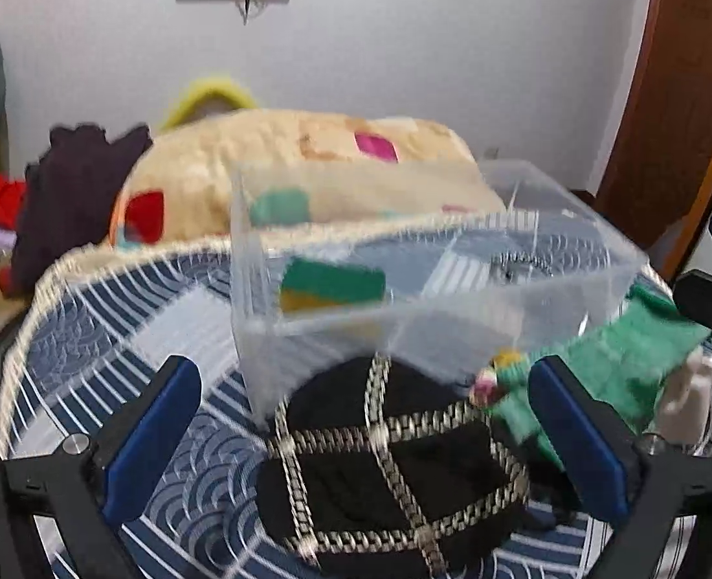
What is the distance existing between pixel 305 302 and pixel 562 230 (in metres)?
0.213

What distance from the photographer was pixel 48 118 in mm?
1085

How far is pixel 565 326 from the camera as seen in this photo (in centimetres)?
22.3

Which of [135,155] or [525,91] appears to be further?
[525,91]

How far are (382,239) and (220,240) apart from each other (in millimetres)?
142

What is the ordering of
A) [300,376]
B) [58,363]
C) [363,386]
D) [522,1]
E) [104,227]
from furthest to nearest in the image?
[522,1] → [104,227] → [58,363] → [300,376] → [363,386]

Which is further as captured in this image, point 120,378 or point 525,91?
point 525,91

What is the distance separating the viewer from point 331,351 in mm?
175

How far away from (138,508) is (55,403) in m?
0.179

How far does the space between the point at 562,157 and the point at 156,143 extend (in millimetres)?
2081

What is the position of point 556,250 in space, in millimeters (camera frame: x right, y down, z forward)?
(182, -32, 327)

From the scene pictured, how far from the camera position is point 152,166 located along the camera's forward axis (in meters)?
0.580

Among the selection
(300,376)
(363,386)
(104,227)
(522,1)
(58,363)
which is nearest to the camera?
(363,386)

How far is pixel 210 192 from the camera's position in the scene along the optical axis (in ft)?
1.858

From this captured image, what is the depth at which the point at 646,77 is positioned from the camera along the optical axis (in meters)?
1.497

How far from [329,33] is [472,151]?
893mm

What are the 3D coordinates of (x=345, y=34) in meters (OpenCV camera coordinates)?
(-0.045, -0.943, 1.261)

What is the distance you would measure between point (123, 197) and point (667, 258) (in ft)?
5.292

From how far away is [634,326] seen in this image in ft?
0.522

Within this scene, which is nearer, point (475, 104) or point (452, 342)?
point (452, 342)

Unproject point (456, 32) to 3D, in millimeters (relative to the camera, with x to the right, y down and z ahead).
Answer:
(411, -1046, 1348)

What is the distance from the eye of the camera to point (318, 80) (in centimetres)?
136.2

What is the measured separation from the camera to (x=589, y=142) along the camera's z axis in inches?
76.15
